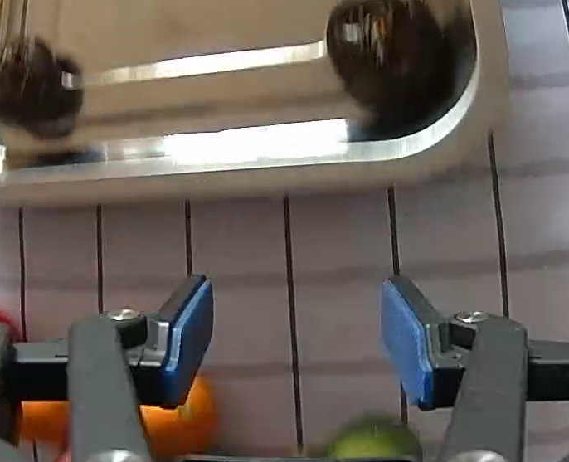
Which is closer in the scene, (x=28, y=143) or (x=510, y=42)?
(x=510, y=42)

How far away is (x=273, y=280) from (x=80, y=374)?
6.58 inches

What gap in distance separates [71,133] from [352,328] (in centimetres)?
15.0

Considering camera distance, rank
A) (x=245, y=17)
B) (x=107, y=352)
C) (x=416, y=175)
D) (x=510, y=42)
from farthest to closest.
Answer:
(x=245, y=17), (x=510, y=42), (x=416, y=175), (x=107, y=352)

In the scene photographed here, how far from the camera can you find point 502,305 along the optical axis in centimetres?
22.8

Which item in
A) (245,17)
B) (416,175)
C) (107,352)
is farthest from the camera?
(245,17)

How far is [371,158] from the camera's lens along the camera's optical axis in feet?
0.680

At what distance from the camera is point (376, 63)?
21.6 cm

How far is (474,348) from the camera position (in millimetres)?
87

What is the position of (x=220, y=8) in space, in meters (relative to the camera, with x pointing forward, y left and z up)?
(0.257, 0.029, 0.096)

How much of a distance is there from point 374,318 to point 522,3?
0.469ft

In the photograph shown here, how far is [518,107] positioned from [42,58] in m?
0.204

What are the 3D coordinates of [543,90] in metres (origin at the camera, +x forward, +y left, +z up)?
(0.229, -0.104, 0.054)

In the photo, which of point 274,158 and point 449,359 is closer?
point 449,359

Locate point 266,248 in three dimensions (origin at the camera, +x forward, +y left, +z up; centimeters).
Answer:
(24.7, 0.7, -0.7)

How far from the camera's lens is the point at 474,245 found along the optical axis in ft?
0.758

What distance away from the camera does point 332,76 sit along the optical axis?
9.67 inches

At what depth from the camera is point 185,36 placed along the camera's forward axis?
0.851ft

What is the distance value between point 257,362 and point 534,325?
0.358 feet

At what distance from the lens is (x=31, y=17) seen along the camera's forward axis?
276 mm

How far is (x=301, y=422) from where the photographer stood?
240mm

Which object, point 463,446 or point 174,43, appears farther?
point 174,43
